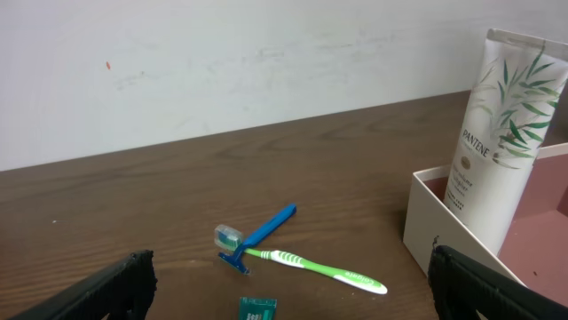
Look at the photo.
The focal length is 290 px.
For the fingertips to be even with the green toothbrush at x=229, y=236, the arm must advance 17.9 centimetres.
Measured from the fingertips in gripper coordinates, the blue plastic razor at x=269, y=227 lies 2.0 centimetres left, 14.8 centimetres down and 20.1 centimetres forward.
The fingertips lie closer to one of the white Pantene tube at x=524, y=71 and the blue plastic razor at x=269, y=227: the white Pantene tube.
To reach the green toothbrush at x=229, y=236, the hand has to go left.
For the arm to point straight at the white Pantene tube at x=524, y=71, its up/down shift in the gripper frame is 4.5 centimetres up.
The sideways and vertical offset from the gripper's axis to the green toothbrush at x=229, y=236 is 6.3 centimetres left and 14.4 centimetres down.
